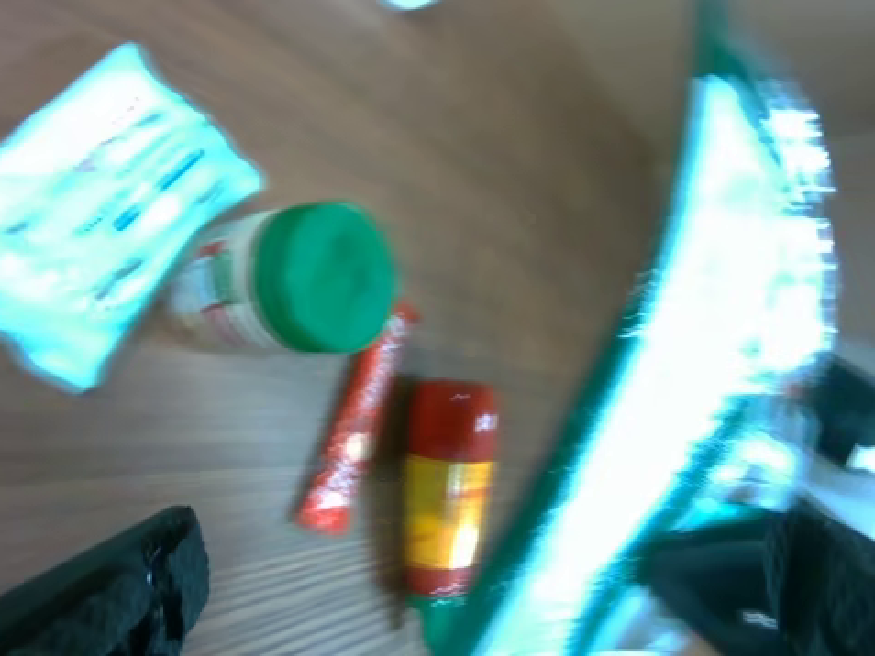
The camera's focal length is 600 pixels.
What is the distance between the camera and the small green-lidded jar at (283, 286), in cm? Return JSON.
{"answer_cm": 23.1}

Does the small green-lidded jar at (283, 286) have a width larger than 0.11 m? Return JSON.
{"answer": false}

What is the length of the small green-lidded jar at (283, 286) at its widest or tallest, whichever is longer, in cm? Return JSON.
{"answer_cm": 9.5}

